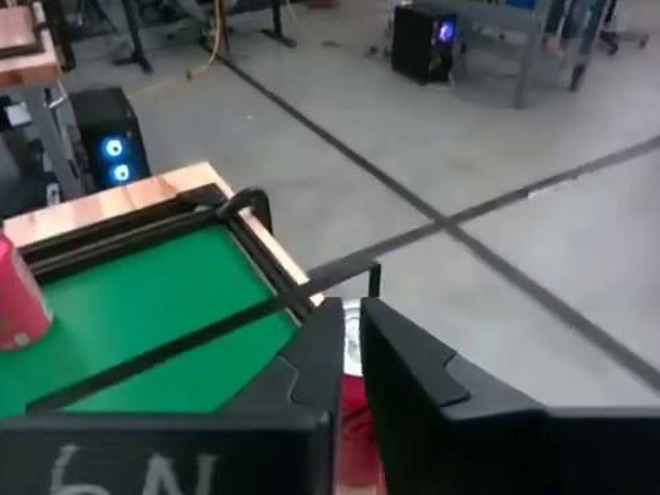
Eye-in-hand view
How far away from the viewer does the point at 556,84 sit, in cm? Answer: approx. 320.9 cm
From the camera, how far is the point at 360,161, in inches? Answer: approx. 96.9 in
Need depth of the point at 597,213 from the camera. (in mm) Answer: approx. 2019 mm
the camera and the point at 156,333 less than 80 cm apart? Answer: yes
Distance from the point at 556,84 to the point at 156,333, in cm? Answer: approx. 350.8 cm
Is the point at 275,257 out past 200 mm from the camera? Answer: yes
